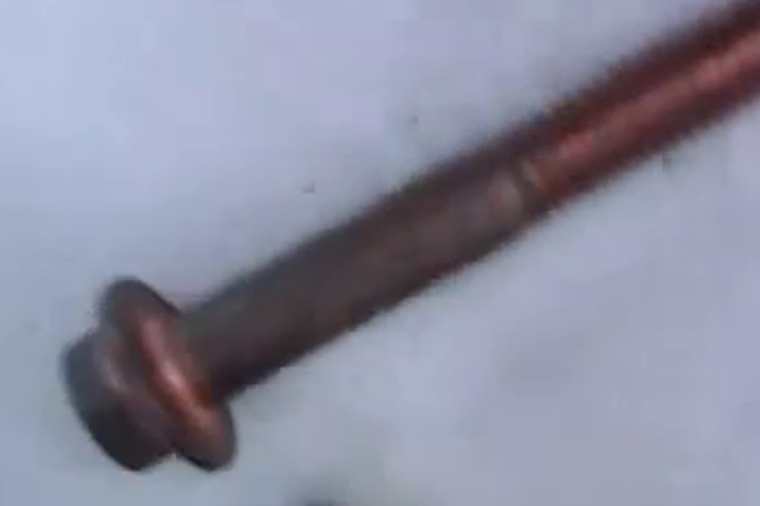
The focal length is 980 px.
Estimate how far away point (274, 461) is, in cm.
13.0
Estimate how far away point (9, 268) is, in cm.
12.0
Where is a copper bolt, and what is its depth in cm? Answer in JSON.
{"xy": [428, 237], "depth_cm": 11.3}
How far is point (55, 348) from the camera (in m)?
0.124
